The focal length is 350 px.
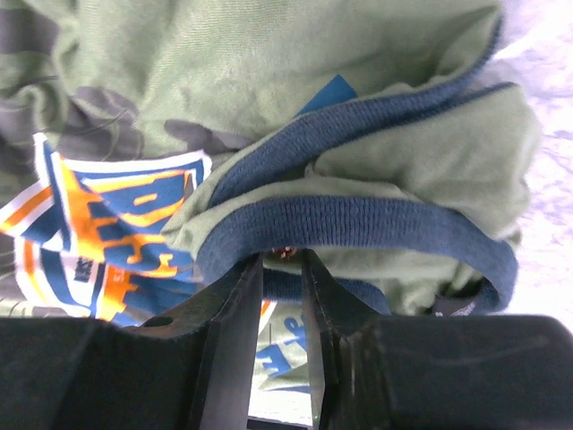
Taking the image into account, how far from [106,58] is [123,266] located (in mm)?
75

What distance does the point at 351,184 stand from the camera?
111mm

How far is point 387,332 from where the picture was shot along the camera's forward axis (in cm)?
3.3

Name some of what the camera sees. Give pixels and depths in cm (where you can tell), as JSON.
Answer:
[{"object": "tiny red brooch", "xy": [284, 253]}, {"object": "bunched navy-trimmed neckline", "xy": [358, 224], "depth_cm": 11.0}]

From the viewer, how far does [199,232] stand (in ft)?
0.41

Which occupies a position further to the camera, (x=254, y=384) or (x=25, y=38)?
(x=254, y=384)

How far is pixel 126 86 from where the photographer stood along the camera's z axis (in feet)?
0.33

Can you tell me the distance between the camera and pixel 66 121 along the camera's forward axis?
10.6 cm

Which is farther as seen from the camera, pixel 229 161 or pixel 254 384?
pixel 254 384

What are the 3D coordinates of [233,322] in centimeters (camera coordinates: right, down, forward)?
(-1.6, 2.8, 9.0)

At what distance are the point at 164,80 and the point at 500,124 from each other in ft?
0.32

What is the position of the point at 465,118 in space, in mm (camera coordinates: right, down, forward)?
(47, -26, 96)

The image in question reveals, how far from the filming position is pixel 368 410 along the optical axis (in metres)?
0.04

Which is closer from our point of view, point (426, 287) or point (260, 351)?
point (426, 287)

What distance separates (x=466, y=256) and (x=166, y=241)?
0.362 ft

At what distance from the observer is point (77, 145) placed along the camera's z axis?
106 mm

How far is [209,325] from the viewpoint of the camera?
7.2 cm

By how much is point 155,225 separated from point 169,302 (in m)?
0.06
